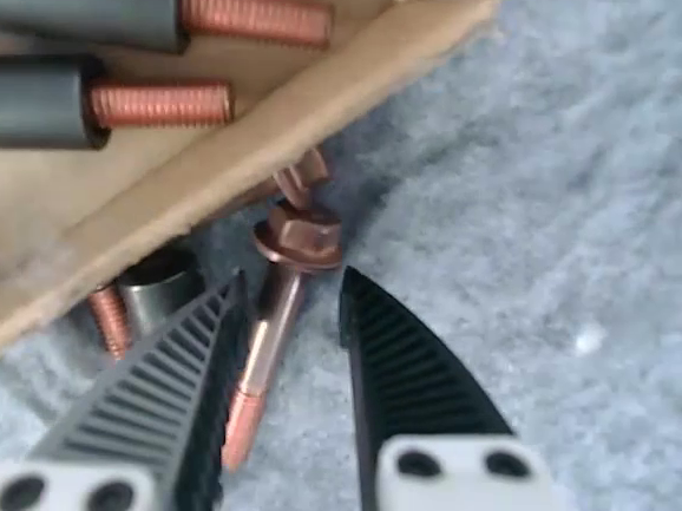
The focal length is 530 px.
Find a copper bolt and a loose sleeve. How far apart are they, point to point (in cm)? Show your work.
Copper bolt: at (267, 341), depth ≈ 12.7 cm
Loose sleeve: at (157, 285), depth ≈ 12.3 cm
Gap in the image plane ≈ 2.9 cm
Depth gap = 12.7 - 12.3 = 0.4 cm
Distance = sqrt(gap in the image plane^2 + depth gap^2) = sqrt(2.9^2 + 0.4^2) = 2.9 cm
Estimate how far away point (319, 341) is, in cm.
14.4
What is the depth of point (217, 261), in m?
0.141
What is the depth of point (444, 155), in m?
0.127
